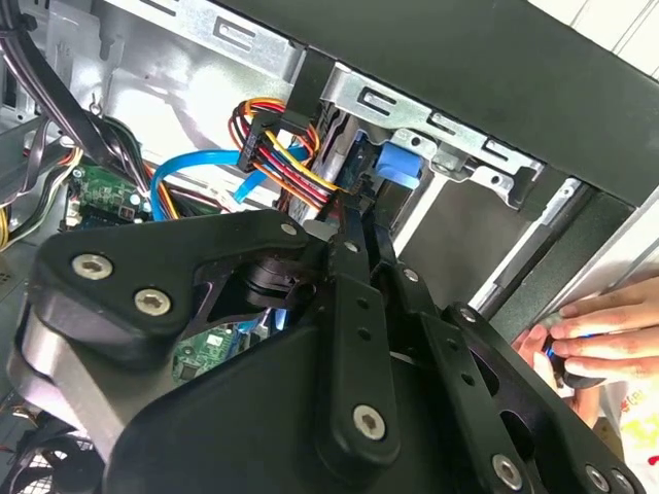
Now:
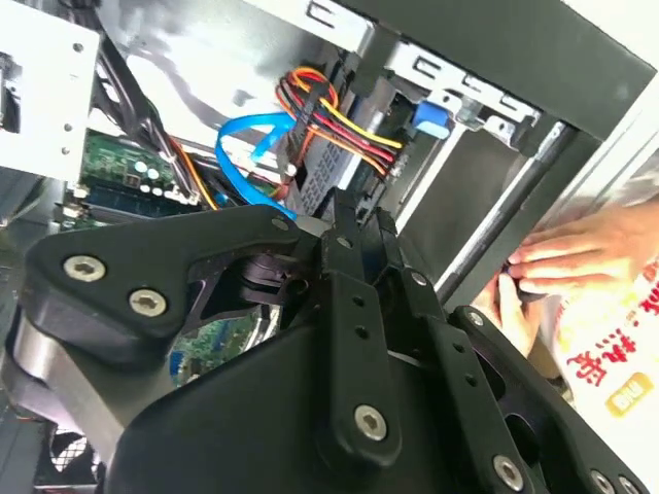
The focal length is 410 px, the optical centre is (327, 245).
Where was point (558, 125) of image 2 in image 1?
[570, 181]
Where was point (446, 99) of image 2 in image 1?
[415, 141]
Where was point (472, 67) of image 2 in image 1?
[436, 103]
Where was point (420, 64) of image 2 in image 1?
[368, 96]
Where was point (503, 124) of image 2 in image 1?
[496, 176]
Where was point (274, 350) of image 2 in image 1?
on the gripper
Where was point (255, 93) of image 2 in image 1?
hidden
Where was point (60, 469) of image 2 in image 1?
out of view
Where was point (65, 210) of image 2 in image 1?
hidden
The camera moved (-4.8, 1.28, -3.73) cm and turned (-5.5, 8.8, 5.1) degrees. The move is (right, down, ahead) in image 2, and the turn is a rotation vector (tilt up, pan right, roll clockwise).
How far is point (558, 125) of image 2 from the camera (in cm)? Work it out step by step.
Same point in image 1: (570, 181)
Lens distortion: small
Corrected for the turn = (570, 181) rotated by (5.5, -8.8, -5.1) degrees = (488, 128)
Parallax in x = 488 - 558 = -70 px
Pixels from centre = 488 - 327 = 161 px
Depth = (focal length * move right - pixels from centre * move ahead) / parallax = (410 * (-4.8) - 161 * (-3.73)) / (-70) = (-1968 - (-600.53)) / (-70) = -1367.47 / (-70) = 19.5 cm
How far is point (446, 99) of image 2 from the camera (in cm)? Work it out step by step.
Same point in image 1: (415, 141)
Lens distortion: small
Corrected for the turn = (415, 141) rotated by (5.5, -8.8, -5.1) degrees = (341, 96)
Parallax in x = 341 - 446 = -105 px
Pixels from centre = 341 - 327 = 14 px
Depth = (focal length * move right - pixels from centre * move ahead) / parallax = (410 * (-4.8) - 14 * (-3.73)) / (-105) = (-1968 - (-52.22)) / (-105) = -1915.78 / (-105) = 18.2 cm
